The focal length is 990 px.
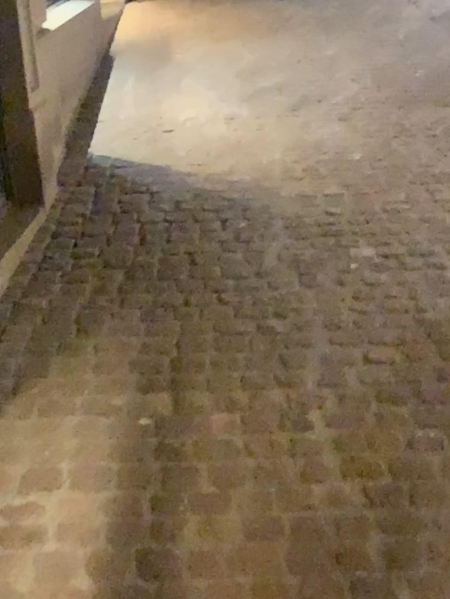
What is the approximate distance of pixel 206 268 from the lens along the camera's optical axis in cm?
333

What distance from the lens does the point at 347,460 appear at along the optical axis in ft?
7.41

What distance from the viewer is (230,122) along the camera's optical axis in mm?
4894

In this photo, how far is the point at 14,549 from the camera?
1.99 meters

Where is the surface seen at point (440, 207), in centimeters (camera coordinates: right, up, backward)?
(83, 35, -383)

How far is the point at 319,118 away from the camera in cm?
496

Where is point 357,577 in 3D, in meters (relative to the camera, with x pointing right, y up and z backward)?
(0.26, -0.54, -1.88)

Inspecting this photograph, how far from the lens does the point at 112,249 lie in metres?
3.50

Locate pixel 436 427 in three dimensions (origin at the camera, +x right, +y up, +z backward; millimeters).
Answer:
(513, -310, -2374)

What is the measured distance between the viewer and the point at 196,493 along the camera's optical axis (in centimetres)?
216

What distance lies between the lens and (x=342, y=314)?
298 centimetres

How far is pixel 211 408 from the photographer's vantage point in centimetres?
249
